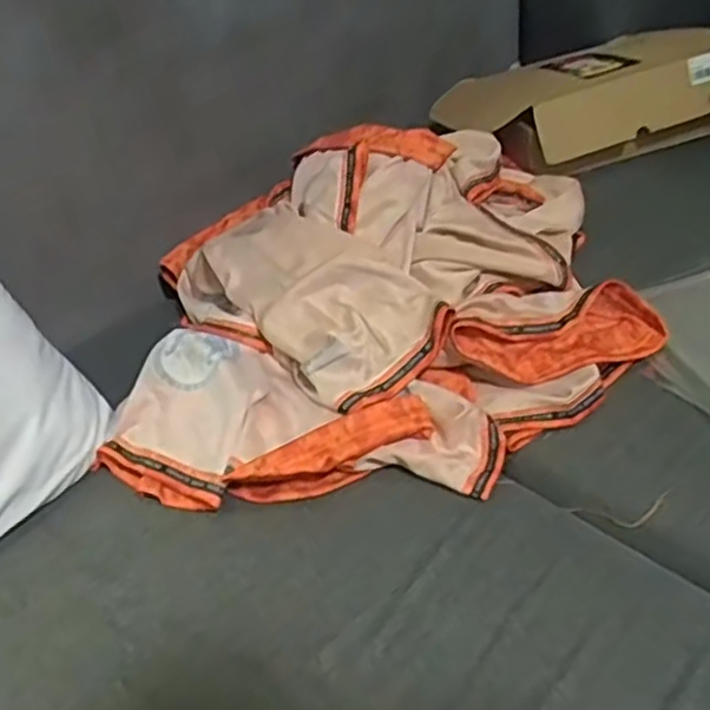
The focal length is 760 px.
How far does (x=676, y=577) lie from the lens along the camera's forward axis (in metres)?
0.513

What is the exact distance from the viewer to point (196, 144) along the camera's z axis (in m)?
0.850

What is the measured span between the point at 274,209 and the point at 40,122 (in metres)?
0.227

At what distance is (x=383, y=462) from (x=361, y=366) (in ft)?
0.283

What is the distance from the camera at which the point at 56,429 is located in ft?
1.985

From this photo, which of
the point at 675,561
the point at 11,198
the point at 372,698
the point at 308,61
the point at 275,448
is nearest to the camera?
the point at 372,698

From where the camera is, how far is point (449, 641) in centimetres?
48.1

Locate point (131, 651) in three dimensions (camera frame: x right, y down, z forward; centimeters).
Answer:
(-14.3, 19.0, 50.2)

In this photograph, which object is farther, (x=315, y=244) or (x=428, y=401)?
(x=315, y=244)

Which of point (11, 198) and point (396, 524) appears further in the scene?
point (11, 198)

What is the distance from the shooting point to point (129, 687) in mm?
483

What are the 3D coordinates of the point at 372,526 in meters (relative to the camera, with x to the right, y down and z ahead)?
(0.012, 0.123, 0.554)

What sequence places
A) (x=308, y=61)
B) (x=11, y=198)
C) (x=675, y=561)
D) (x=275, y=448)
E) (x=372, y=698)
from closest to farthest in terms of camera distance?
(x=372, y=698), (x=675, y=561), (x=275, y=448), (x=11, y=198), (x=308, y=61)

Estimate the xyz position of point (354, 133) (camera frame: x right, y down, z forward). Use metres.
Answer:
(-0.001, -0.229, 0.785)

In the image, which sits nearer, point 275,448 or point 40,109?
point 275,448

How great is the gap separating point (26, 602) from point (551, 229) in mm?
567

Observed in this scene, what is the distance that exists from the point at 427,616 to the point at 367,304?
268mm

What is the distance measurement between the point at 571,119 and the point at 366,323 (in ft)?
1.613

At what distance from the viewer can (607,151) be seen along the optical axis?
96.3cm

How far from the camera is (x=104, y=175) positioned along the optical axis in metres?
0.768

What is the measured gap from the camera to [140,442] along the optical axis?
0.626 metres

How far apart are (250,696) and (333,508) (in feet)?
0.482

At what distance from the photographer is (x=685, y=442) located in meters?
0.578
